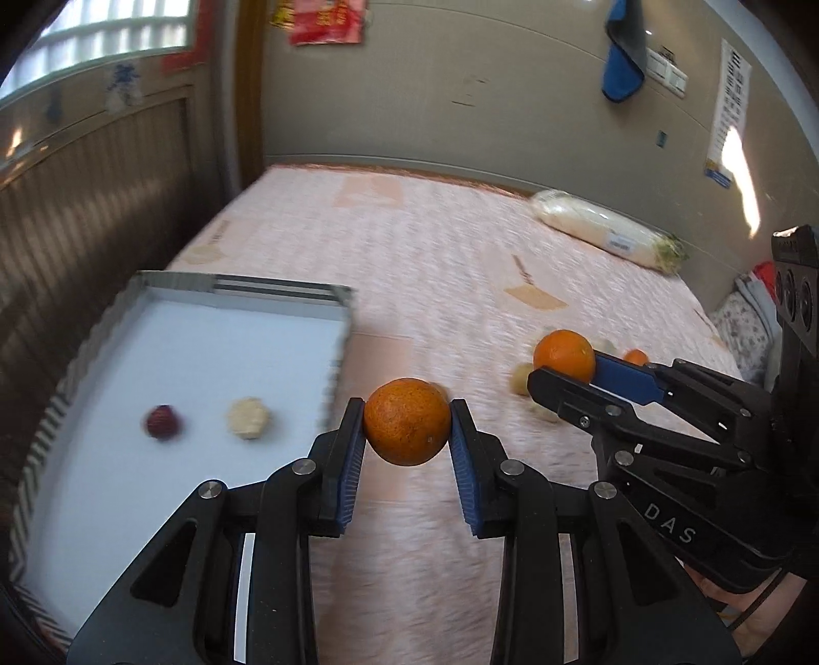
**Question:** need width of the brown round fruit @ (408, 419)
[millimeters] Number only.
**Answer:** 30

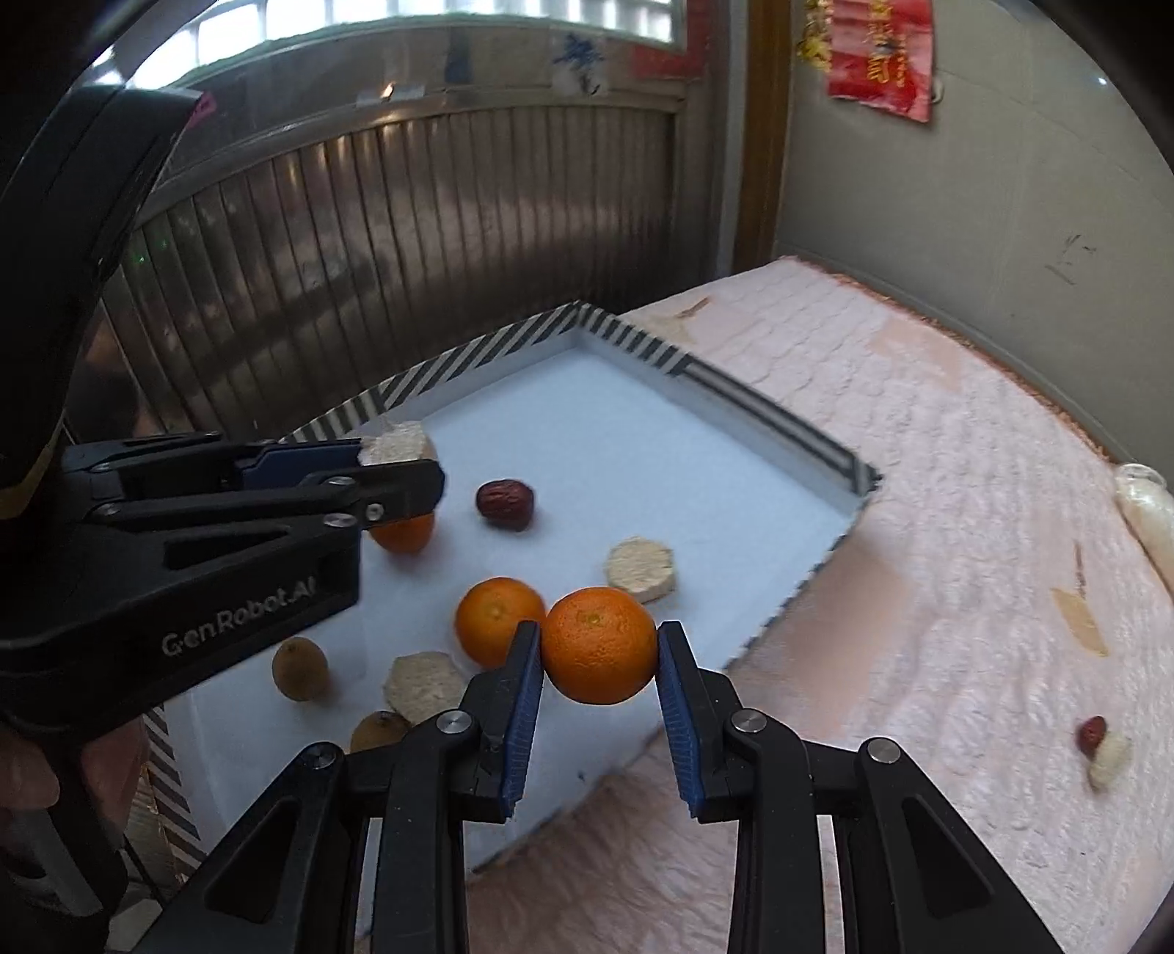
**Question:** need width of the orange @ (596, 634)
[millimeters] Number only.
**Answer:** 29

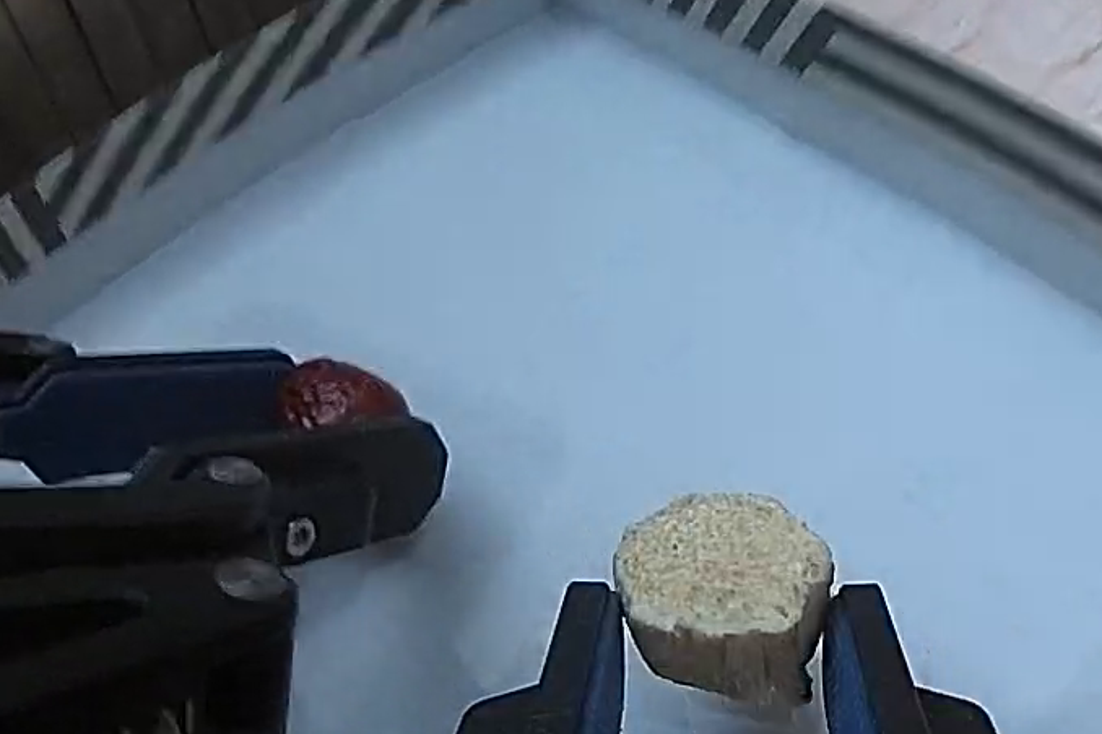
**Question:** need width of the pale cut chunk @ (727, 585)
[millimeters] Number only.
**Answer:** 25

